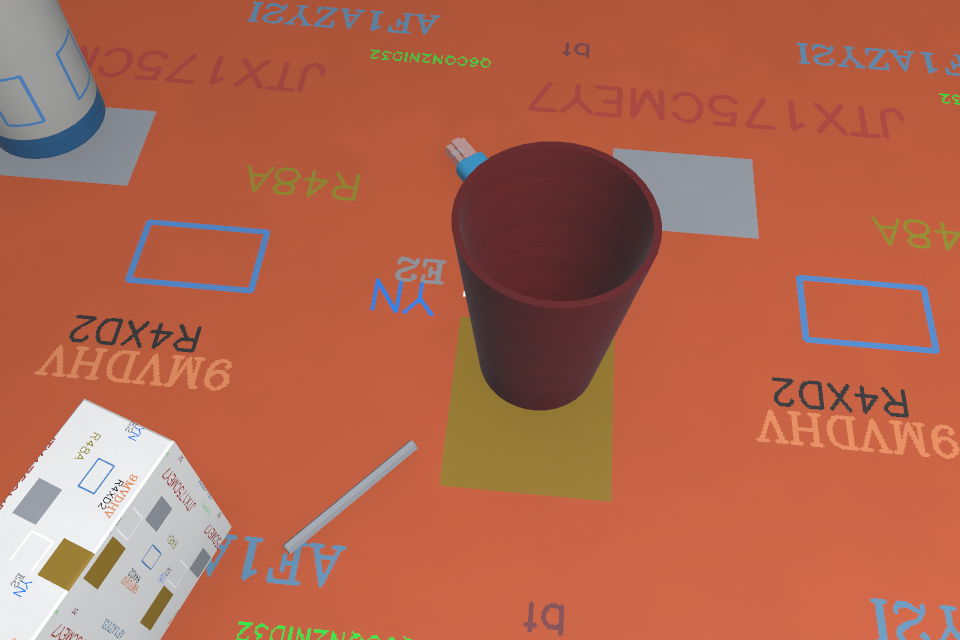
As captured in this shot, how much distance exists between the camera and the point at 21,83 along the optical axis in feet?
1.48

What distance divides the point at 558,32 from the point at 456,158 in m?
0.13

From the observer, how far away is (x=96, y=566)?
29.1 centimetres

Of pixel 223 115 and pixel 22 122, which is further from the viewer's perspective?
pixel 223 115

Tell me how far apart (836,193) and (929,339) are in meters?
0.10

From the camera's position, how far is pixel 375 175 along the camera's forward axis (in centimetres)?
48.9

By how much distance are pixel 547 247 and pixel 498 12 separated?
0.22 m

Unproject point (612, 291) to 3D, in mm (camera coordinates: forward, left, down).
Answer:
(323, -48, -10)

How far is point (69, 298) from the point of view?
1.459ft

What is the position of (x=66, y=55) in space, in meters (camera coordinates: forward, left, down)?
(0.462, 0.213, -0.136)

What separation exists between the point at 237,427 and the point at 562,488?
0.492 ft

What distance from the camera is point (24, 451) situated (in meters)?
0.40

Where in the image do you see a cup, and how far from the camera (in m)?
[551,252], 0.407 m

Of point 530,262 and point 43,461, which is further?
point 530,262

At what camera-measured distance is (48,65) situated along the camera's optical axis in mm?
453

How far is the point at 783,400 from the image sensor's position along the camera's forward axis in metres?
0.42

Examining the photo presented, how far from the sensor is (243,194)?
48.1 cm

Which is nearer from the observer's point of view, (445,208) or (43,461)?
(43,461)
